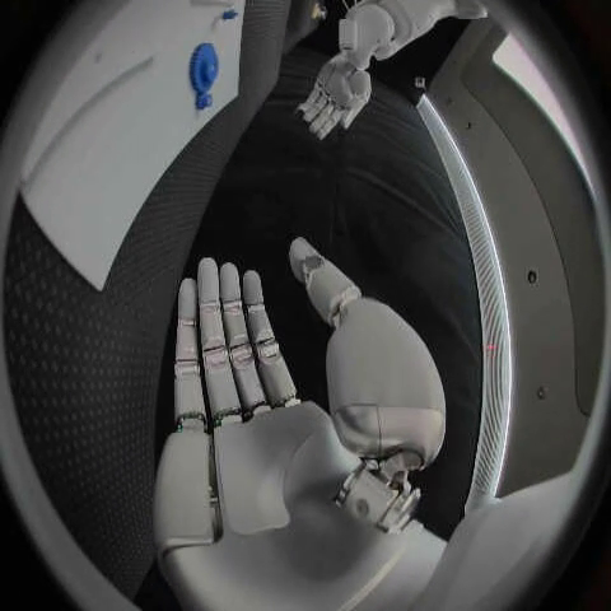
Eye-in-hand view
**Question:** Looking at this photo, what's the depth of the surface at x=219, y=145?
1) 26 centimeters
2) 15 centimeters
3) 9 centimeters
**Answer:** 1

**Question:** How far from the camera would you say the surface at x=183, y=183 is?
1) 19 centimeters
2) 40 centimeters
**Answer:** 1

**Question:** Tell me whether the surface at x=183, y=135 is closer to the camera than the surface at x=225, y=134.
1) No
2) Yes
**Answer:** 2

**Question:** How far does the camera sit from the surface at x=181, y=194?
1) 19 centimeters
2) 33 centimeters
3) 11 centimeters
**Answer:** 1

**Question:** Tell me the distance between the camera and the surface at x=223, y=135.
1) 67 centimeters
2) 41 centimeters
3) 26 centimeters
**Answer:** 3

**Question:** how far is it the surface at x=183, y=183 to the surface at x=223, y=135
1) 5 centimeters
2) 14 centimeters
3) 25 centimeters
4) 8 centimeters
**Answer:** 2

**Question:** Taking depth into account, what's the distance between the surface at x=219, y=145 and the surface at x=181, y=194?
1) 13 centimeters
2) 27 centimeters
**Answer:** 1

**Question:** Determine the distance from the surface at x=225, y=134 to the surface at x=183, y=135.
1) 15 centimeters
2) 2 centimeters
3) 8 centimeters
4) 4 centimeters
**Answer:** 1

